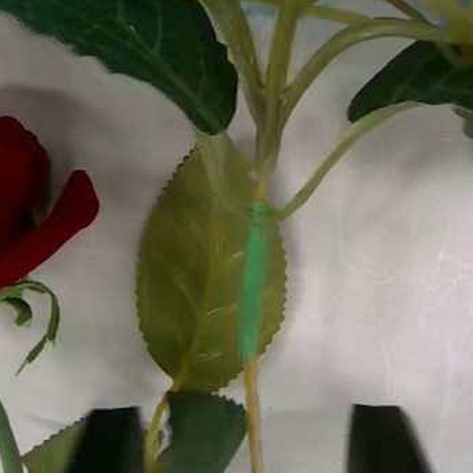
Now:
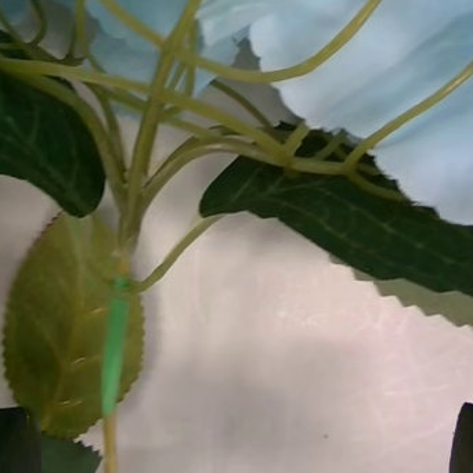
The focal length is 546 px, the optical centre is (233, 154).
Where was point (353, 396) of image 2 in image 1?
out of view
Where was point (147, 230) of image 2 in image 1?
[283, 167]
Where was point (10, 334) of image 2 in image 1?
[142, 284]
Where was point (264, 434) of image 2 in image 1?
[422, 393]
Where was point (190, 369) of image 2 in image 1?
[335, 320]
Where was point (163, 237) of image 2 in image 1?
[302, 173]
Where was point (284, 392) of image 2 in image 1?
[445, 345]
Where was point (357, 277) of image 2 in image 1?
out of view
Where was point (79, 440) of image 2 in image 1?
[219, 394]
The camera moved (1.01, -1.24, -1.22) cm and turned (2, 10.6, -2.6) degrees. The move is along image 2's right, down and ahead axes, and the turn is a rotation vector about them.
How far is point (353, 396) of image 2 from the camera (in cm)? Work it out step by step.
Same point in image 1: out of view, so can't triangulate
Depth by eye ≈ 14.3 cm
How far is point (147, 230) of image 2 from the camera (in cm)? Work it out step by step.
Same point in image 1: (283, 167)
Lens distortion: small
Corrected for the turn = (283, 167) rotated by (-2, -10.6, 2.6) degrees = (181, 186)
Disparity in y = 186 − 230 = -44 px
Pixels from centre = 186 − 154 = 32 px
Depth = (focal length × move down − pixels from centre × move ahead) ÷ disparity = (546 × (-1.24) − 32 × (-1.22)) ÷ (-44) = (-677.04 − (-39.04)) ÷ (-44) = -638 ÷ (-44) = 14.5 cm
